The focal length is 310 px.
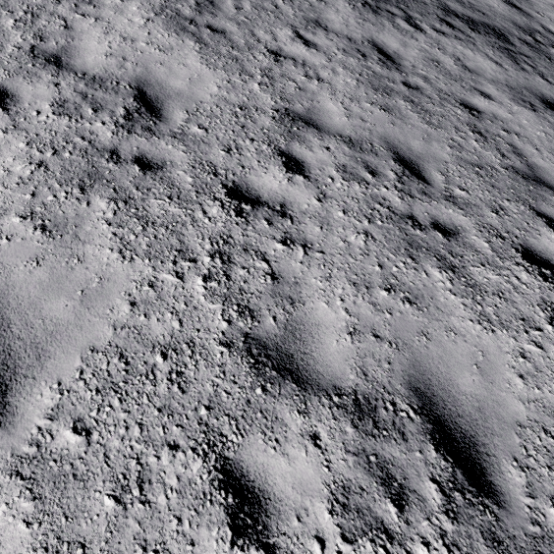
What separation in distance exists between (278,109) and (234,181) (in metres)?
1.97

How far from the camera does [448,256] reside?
4185 mm

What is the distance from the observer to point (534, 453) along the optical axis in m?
2.96

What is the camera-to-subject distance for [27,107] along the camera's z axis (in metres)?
4.34

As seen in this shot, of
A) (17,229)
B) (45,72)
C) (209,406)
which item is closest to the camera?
(209,406)

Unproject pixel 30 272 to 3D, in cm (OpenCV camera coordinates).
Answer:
(-246, -4, 310)

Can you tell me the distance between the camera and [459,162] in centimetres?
548

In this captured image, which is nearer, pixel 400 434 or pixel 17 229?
pixel 400 434

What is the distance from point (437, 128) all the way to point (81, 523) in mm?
7415

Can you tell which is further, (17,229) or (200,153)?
(200,153)

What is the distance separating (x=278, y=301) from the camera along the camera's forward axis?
3383 mm

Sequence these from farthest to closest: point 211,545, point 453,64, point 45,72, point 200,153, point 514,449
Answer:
1. point 453,64
2. point 45,72
3. point 200,153
4. point 514,449
5. point 211,545

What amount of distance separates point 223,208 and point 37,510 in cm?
327

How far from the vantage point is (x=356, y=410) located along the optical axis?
2891mm

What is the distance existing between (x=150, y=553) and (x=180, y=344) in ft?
5.07

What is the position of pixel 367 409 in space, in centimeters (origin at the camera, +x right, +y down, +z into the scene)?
(85, 124, 291)

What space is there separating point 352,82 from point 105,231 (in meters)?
5.57

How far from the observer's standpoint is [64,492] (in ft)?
7.40

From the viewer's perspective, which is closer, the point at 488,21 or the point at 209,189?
the point at 209,189

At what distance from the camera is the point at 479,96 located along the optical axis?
7242mm

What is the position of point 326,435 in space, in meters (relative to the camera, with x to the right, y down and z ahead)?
(0.43, 1.40, 2.74)

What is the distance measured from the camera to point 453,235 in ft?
14.6

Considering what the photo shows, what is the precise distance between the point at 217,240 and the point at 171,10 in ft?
19.1
